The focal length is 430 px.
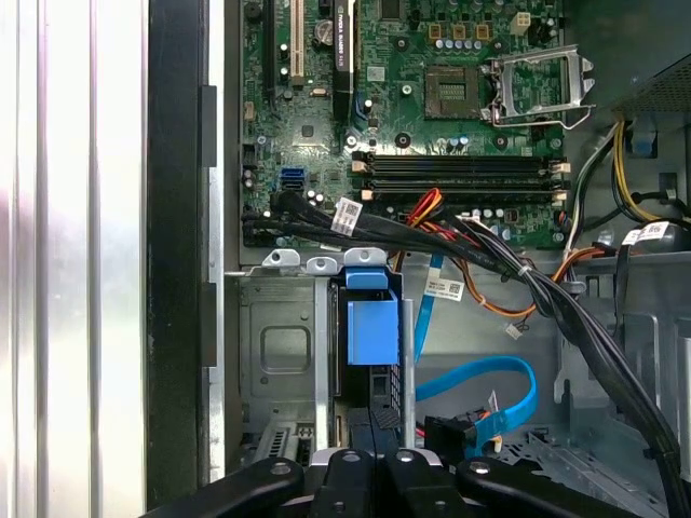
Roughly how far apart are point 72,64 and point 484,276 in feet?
1.181

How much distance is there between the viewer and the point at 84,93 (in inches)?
12.95

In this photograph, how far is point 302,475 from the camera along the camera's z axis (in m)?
0.107

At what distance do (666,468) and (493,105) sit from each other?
25.1 centimetres

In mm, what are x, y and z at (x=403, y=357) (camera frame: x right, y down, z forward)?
(26, 41, 185)

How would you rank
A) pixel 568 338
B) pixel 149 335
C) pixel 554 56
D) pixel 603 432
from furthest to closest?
1. pixel 554 56
2. pixel 603 432
3. pixel 568 338
4. pixel 149 335

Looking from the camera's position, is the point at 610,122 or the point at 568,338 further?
the point at 610,122

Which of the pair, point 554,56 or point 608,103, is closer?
point 608,103

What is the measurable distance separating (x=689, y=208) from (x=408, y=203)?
0.229m

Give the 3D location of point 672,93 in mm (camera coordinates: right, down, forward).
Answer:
(210, -109, 271)

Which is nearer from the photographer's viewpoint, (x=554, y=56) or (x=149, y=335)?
(x=149, y=335)

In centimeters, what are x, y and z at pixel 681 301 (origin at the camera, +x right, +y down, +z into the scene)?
(17.6, 2.0, 22.0)

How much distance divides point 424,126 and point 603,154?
135 mm

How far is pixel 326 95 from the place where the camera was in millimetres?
320

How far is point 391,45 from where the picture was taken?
0.324 metres

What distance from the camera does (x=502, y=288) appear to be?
0.334 meters

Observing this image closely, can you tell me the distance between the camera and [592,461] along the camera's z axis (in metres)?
0.292

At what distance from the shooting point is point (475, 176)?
316 mm

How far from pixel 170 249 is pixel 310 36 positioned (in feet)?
0.774

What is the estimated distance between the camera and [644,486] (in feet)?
0.825

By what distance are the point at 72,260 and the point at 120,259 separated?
3.6cm

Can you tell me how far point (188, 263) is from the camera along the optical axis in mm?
157

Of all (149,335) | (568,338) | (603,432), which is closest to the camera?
(149,335)
